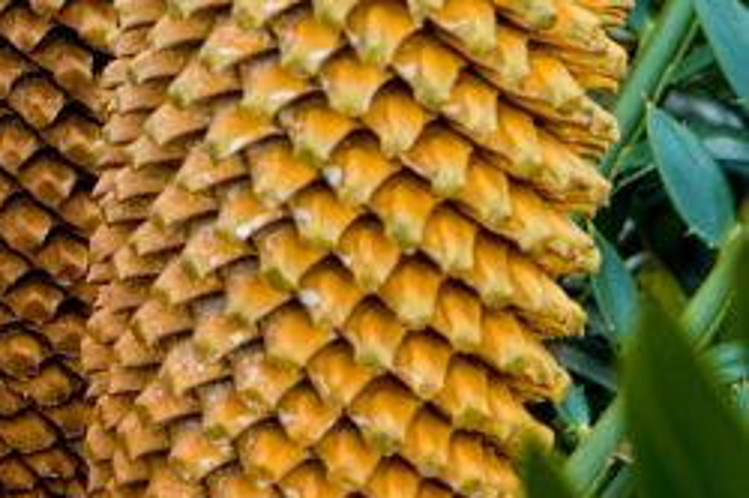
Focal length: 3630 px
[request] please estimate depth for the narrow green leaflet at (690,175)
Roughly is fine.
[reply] Roughly 112 centimetres from the viewpoint.
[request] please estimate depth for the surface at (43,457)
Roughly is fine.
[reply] Roughly 105 centimetres from the viewpoint.
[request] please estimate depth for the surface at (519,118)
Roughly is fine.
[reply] Roughly 85 centimetres from the viewpoint.
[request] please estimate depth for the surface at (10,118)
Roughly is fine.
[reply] Roughly 101 centimetres from the viewpoint.
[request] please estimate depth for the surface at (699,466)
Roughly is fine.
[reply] Roughly 63 centimetres from the viewpoint.
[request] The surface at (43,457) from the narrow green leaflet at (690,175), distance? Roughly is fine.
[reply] It comes to 23 centimetres.
